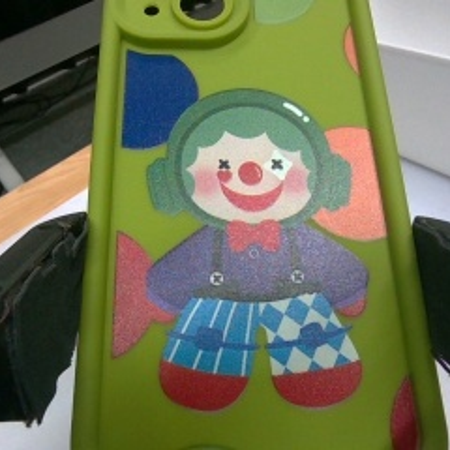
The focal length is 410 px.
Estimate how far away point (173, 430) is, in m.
0.075
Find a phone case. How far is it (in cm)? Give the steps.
Pixel: (252, 349)
Edge pixels: (90, 225), (407, 225)
Apparent size = 407 − 90 = 317 px
Actual size ≈ 6.7 cm
Distance from the camera = focal length × actual size ÷ apparent size = 410 × 6.7 ÷ 317 = 8.7 cm
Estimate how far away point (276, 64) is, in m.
0.100
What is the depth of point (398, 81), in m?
0.292
